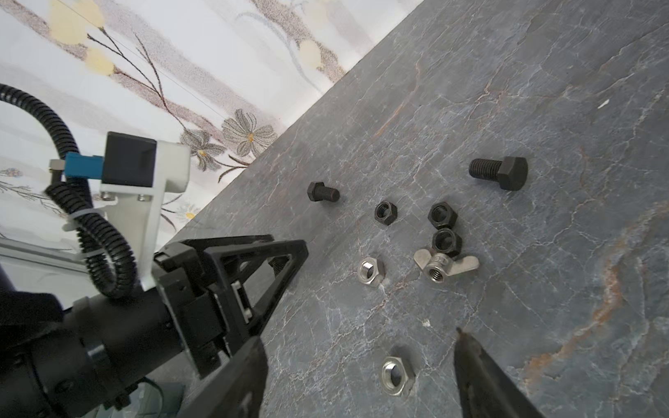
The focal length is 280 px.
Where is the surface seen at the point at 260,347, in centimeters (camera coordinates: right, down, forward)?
(-2.3, 4.1, 9.4)

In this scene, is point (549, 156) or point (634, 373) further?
point (549, 156)

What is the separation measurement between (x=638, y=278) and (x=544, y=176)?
0.263 feet

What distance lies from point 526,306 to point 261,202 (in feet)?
1.338

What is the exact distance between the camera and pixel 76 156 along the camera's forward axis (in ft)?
0.572

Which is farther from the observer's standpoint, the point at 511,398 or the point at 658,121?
the point at 658,121

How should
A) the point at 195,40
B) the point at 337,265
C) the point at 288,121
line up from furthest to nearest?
the point at 288,121
the point at 195,40
the point at 337,265

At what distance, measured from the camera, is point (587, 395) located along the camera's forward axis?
0.475 ft

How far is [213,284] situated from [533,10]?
0.369 meters

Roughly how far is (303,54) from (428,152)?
0.318m

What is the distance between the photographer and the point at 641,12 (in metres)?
0.187

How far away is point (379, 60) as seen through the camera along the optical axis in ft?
1.349

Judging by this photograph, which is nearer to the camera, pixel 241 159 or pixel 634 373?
pixel 634 373

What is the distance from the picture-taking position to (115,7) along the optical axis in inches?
16.59

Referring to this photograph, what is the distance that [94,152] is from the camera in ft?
1.940

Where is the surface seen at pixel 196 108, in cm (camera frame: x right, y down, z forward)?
(-25.7, -17.8, 54.2)

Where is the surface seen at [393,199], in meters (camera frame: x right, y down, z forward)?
(0.064, -0.010, 0.290)

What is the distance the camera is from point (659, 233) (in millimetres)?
144

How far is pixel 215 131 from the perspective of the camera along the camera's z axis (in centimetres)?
57.7

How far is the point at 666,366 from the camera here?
0.128 metres

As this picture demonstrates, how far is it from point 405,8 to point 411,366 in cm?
47.7

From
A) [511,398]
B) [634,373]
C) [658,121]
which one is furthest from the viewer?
[658,121]

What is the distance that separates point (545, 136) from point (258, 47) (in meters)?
0.443
